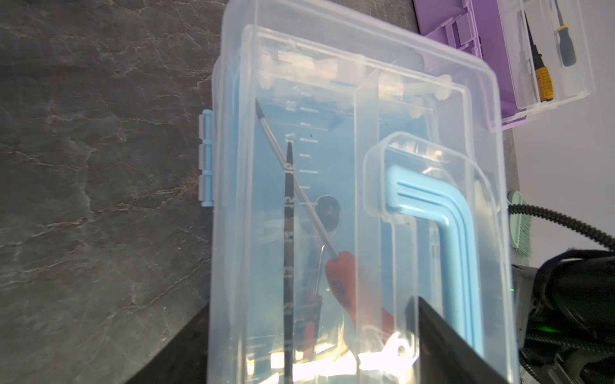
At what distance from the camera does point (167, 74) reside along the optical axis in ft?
0.55

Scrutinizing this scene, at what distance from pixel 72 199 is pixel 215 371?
0.457 ft

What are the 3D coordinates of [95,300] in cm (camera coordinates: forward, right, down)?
(13.7, -13.6, 6.7)

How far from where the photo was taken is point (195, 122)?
17.4 centimetres

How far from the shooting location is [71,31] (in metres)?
0.14

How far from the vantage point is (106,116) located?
0.15 meters

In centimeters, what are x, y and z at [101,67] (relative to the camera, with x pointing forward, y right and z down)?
(14.7, -14.3, -7.9)

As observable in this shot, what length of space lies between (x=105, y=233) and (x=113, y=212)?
1.3 cm

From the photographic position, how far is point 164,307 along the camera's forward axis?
0.506ft

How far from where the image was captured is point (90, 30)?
0.479 ft

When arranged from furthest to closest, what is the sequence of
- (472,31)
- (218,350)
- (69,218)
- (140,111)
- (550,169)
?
1. (550,169)
2. (472,31)
3. (140,111)
4. (69,218)
5. (218,350)

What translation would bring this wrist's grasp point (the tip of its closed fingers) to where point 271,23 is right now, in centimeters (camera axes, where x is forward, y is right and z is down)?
(-0.6, -1.6, -11.5)

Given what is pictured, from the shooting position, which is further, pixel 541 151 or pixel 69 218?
pixel 541 151

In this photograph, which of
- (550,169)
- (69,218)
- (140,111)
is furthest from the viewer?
(550,169)

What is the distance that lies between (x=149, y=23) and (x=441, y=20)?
1.180ft

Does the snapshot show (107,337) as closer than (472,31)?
Yes

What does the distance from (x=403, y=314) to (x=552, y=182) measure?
0.64m

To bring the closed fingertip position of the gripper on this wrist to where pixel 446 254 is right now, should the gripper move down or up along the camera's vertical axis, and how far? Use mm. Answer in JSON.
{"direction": "up", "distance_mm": 25}

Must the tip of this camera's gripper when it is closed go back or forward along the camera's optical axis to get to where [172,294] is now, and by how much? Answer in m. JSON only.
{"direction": "forward", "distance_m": 0.062}

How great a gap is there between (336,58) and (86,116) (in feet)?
0.54

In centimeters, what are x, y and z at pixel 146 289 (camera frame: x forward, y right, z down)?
(15.0, -11.3, 6.6)

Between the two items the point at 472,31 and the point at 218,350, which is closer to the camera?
the point at 218,350

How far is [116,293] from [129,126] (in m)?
0.11

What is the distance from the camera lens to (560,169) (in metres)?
0.49

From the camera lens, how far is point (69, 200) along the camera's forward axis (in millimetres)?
135

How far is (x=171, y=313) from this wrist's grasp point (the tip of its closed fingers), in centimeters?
12.1

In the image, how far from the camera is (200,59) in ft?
0.59
